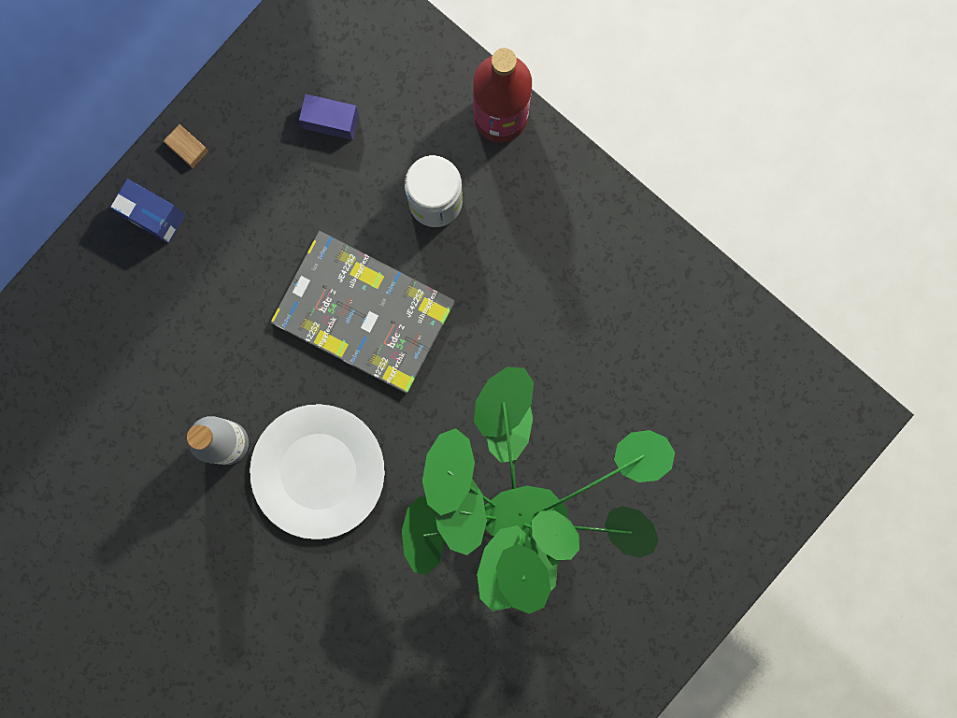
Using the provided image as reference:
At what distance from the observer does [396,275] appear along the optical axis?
230.7cm

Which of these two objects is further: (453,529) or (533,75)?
(533,75)

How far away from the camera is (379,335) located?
7.547 feet

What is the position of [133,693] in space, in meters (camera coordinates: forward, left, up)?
(2.283, 0.468, -0.453)

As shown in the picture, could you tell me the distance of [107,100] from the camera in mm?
2432

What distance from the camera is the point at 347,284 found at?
230.6 centimetres

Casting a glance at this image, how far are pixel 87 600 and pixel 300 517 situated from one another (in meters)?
0.312

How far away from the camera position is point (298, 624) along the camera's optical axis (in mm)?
2291

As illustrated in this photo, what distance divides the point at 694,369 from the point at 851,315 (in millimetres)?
869

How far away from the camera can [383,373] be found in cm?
229.6

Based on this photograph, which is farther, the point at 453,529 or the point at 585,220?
the point at 585,220

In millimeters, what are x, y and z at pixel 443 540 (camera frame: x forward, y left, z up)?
(2124, 44, -229)

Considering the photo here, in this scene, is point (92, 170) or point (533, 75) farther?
point (533, 75)

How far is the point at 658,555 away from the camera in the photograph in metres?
2.298

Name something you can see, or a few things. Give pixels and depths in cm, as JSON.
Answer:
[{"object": "box", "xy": [148, 210], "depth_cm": 224.9}, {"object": "book", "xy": [363, 311], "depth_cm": 230.3}]

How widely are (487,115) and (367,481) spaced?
1.708 ft

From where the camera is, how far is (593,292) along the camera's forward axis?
232.7 centimetres

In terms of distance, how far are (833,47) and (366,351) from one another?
129.5 cm
